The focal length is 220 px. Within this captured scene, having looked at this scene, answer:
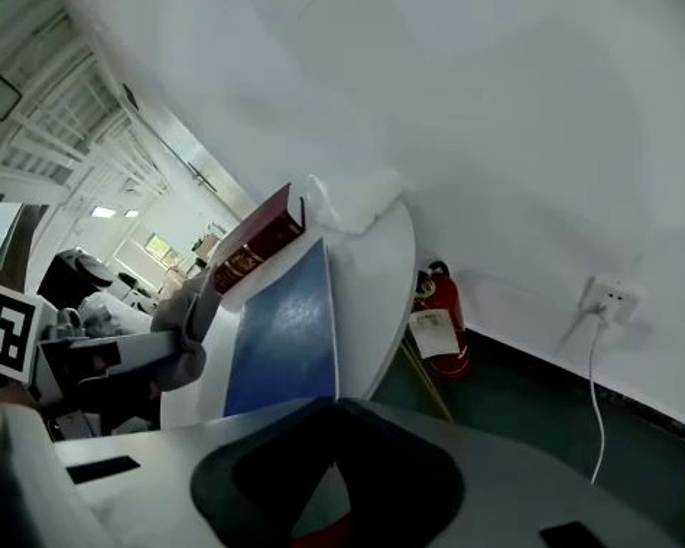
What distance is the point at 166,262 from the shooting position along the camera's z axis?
4423 mm

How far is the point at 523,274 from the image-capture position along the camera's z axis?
331 millimetres

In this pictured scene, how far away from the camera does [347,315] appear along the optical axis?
17.1cm

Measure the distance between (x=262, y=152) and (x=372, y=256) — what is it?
60.8cm

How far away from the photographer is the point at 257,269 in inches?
13.34

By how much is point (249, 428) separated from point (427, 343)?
16.36 inches

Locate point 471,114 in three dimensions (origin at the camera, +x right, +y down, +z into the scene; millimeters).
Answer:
(153, -190, 212)

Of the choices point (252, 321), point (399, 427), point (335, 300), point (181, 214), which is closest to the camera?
point (399, 427)

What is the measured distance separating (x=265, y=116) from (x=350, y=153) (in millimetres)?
250

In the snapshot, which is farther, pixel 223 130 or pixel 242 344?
pixel 223 130

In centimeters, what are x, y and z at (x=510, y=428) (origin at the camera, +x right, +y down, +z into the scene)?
(45.9, 40.4, 42.9)

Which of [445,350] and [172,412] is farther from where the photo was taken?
[445,350]

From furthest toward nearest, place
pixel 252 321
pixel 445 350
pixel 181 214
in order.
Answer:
pixel 181 214 → pixel 445 350 → pixel 252 321

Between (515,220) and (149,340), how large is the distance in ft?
1.530

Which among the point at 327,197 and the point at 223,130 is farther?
the point at 223,130

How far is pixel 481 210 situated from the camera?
0.309 metres

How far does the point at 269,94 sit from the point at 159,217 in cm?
504.8

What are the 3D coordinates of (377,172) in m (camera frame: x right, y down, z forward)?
(0.040, -0.115, 0.239)

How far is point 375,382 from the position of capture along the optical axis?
0.125m

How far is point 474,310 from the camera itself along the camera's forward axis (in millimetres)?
531

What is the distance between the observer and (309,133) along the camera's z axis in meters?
0.426

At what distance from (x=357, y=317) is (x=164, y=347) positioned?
18.0cm

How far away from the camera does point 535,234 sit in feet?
0.872
